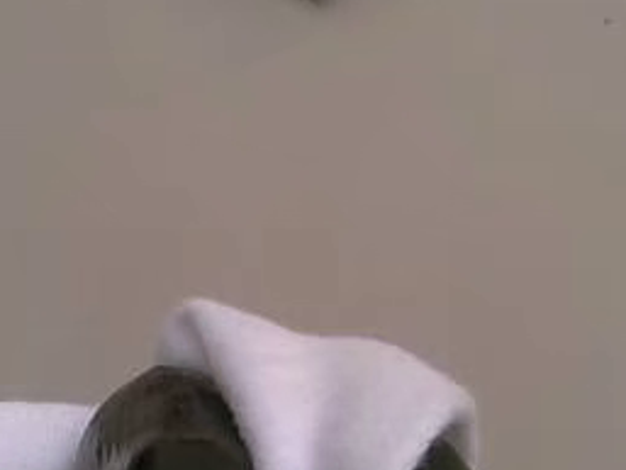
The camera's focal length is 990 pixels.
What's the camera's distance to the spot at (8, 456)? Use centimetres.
Looks like 9.0 cm.
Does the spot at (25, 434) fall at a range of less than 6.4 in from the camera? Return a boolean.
True
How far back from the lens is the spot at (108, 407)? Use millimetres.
Roughly 79 mm from the viewpoint.
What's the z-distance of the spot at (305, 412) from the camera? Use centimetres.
About 7.3 cm.
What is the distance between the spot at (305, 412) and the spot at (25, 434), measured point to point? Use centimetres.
Roughly 3.3 cm in a straight line.
